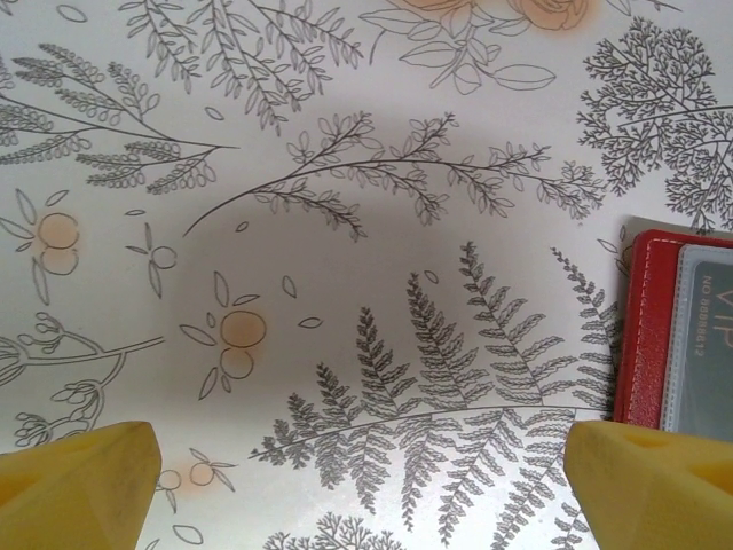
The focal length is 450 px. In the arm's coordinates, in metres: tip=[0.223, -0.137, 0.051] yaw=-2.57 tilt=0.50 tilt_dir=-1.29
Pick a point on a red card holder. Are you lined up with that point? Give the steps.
Red card holder: pixel (655, 254)
Going straight down, the gripper lands at: (356, 394)
Gap right in the image ≈ 0.092 m
Gap up in the image ≈ 0.041 m
Image right, in the arm's axes = (cos(yaw), sin(yaw)) = (cos(-2.57), sin(-2.57)) = (-0.841, -0.541)
Image up, in the arm's axes = (-sin(yaw), cos(yaw)) = (0.541, -0.841)
Move = gap right × image right + gap up × image up = 0.092 × (-0.841, -0.541) + 0.041 × (0.541, -0.841) = (-0.055, -0.084) m
New position = tip + move = (0.223, -0.137) + (-0.055, -0.084) = (0.168, -0.221) m
Distance to move = √((-0.055)² + (-0.084)²) = 0.100 m
Lined up (within 0.02 m)? 0.100 ≥ 0.02, so no
